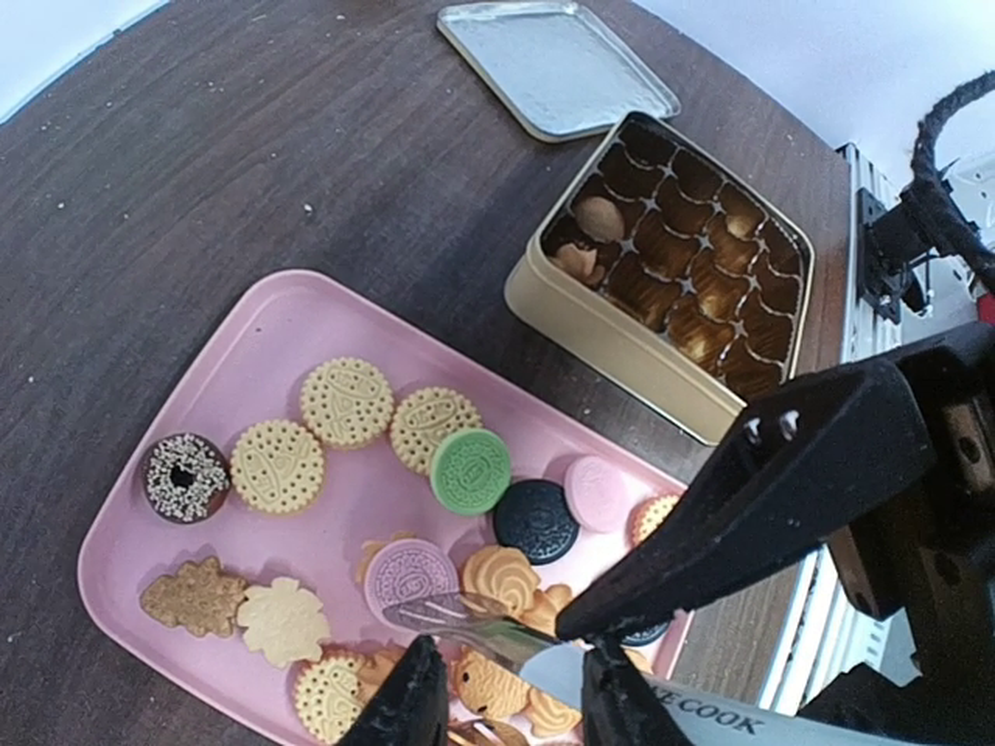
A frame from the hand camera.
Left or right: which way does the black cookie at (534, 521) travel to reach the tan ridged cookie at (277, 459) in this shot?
Left
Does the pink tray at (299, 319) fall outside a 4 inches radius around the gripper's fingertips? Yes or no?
Yes
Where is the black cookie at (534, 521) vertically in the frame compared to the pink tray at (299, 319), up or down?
Down
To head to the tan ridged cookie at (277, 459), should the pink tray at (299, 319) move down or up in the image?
Down
